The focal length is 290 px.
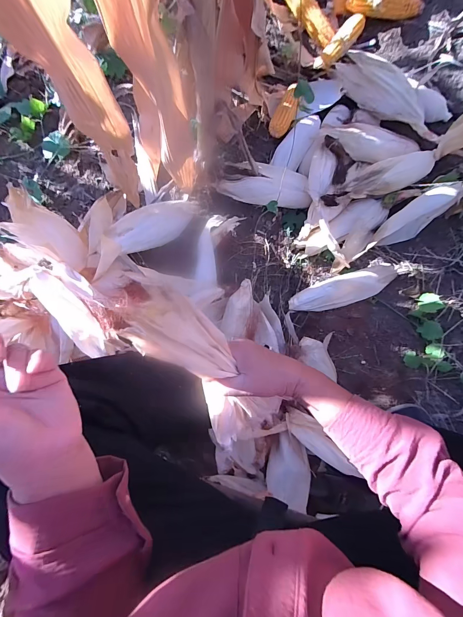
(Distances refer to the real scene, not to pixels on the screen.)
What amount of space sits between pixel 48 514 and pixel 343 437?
29.1cm

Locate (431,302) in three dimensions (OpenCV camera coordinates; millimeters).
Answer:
(419, -12, 610)

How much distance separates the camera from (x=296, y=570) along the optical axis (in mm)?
228

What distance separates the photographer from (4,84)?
744mm

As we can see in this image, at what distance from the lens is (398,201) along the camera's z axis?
2.160 ft

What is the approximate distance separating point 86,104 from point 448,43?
86.5cm

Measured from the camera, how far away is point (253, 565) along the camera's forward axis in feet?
0.740

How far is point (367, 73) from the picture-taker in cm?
64.7

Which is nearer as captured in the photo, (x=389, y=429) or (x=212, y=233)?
(x=389, y=429)

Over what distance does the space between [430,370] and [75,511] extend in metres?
0.665

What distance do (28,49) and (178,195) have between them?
381 mm

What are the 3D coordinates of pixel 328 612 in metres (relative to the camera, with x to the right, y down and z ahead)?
(0.070, 0.219, 0.209)

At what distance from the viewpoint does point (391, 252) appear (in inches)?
26.68

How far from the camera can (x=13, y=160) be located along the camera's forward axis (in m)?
0.768

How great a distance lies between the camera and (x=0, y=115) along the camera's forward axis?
753mm

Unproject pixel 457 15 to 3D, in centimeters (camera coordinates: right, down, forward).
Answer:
(53.8, -69.9, 69.1)

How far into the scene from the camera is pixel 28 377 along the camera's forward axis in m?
0.218

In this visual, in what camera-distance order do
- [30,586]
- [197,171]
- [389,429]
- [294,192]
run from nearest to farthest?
[30,586] < [389,429] < [197,171] < [294,192]

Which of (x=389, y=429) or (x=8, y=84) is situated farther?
(x=8, y=84)

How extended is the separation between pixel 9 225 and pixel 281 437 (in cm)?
64.5

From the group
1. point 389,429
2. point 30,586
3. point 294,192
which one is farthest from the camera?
point 294,192

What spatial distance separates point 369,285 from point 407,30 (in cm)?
67.7

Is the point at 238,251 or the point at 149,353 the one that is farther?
the point at 238,251
